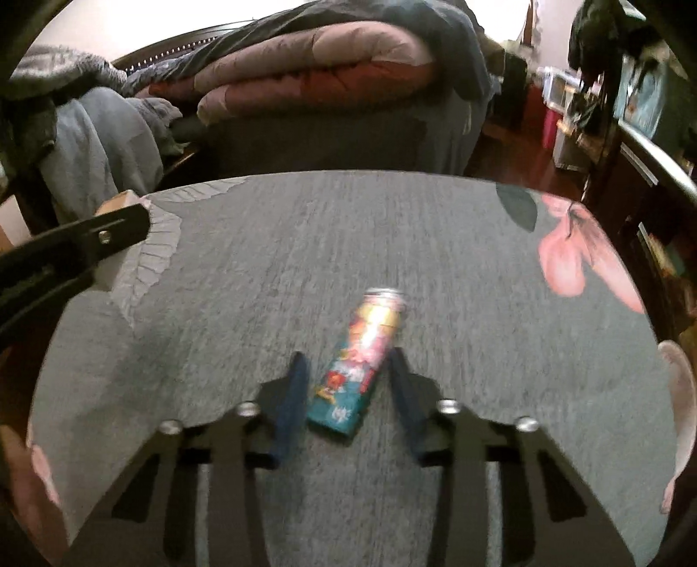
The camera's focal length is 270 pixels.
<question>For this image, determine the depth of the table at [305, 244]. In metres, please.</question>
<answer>Approx. 0.183 metres</answer>
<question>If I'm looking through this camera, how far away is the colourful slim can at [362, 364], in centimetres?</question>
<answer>Approx. 11.6 centimetres</answer>
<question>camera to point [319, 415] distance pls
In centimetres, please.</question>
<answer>Approx. 10.5 centimetres</answer>
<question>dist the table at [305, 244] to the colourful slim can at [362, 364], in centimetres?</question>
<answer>Approx. 10.0 centimetres</answer>
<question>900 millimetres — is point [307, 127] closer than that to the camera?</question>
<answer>Yes</answer>
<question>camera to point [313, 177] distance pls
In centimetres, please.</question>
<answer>Approx. 24.2 centimetres</answer>
